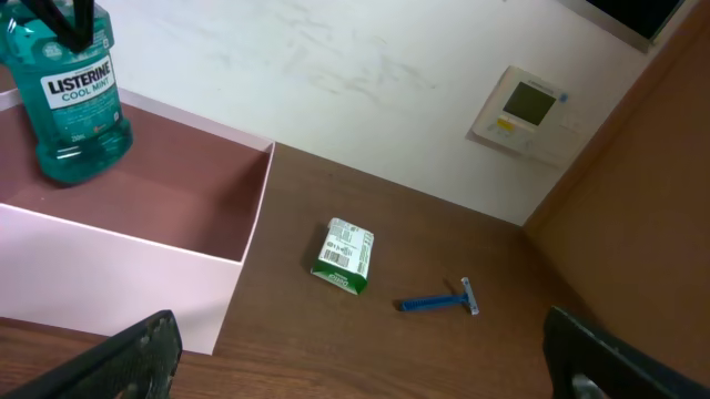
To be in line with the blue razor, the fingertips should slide 4.0 inches right.
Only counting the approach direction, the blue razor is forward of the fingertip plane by 10.1 inches.
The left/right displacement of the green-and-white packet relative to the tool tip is 0.3 inches left.
